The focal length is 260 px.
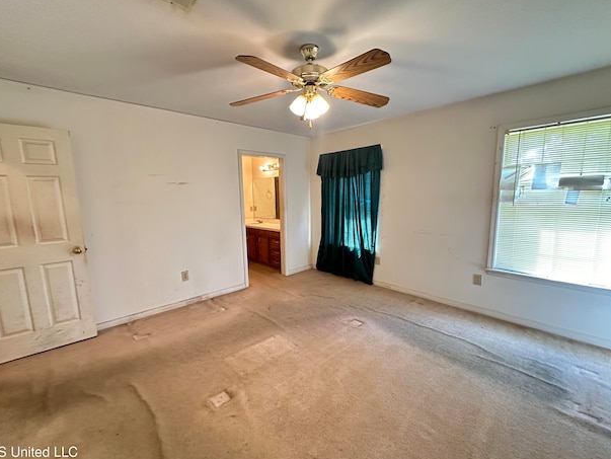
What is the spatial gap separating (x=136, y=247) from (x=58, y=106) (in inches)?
57.4

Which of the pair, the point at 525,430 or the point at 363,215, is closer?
the point at 525,430

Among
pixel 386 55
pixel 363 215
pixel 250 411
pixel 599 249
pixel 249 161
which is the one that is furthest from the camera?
pixel 249 161

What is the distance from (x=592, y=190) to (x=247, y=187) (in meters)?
5.24

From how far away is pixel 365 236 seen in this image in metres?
3.82

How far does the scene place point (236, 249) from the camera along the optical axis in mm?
3663

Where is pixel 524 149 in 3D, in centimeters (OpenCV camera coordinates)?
(216, -79, 256)

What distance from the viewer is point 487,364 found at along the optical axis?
6.81 feet

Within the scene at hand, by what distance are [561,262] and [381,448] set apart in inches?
95.9

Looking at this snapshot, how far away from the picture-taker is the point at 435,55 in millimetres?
1864

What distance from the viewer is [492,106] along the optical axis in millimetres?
2684

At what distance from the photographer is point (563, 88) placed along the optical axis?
7.59ft

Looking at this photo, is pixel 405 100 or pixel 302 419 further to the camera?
pixel 405 100

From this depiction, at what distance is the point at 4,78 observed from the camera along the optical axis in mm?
2061

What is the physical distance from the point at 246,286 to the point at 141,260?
1.44 meters

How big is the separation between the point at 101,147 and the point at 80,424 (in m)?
2.34

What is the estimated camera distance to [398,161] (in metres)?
3.44

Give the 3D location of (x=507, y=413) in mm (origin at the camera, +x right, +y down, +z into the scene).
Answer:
(1259, 1155, 1613)

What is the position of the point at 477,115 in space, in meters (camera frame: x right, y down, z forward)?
(1.84, -1.23, 2.78)

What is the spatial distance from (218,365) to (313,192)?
10.3ft

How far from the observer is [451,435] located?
1468 mm

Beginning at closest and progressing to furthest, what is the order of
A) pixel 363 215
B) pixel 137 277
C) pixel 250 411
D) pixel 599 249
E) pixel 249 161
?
pixel 250 411 → pixel 599 249 → pixel 137 277 → pixel 363 215 → pixel 249 161

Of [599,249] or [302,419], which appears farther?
[599,249]
